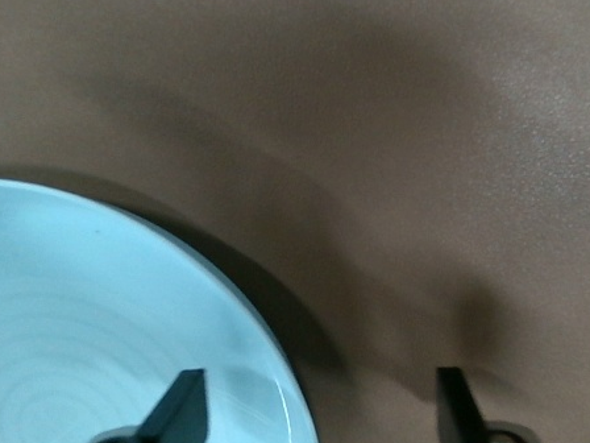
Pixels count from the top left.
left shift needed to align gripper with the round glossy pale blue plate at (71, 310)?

Yes.

